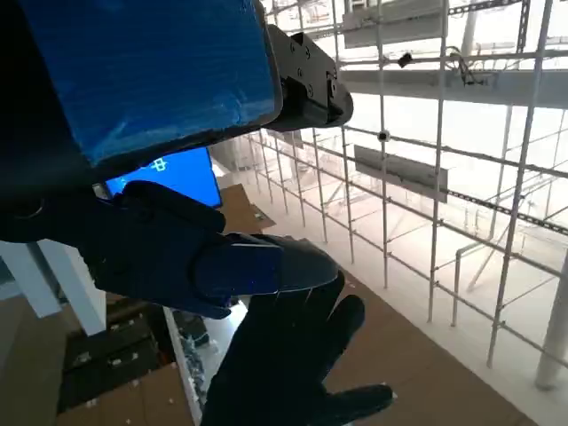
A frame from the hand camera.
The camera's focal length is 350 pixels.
How far is the spot at x=46, y=358 from me, looking through this camera?
(a) 2.35 m
(b) 1.22 m
a
Give me the range from the camera to the spot at x=164, y=393.
(a) 1.07 m
(b) 2.27 m
b
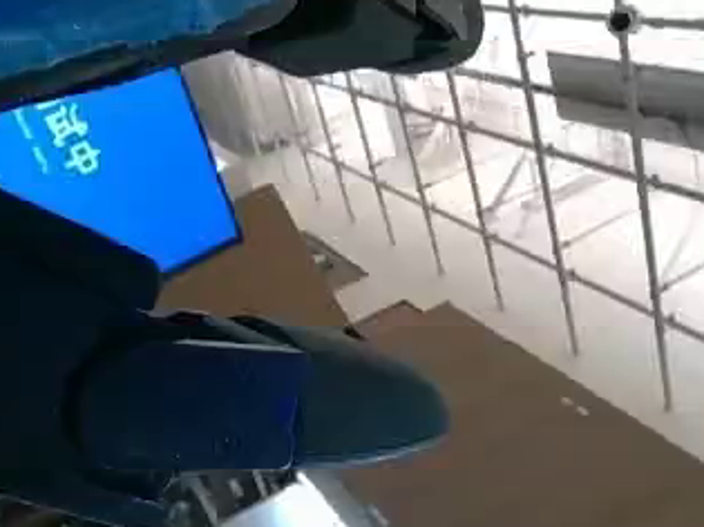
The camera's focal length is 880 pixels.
How far is the spot at x=195, y=177 from me, looking through this camera?
(a) 0.59 m
(b) 1.22 m
b
Give me the range from the camera to the spot at x=200, y=235.
(a) 1.24 m
(b) 0.61 m
a
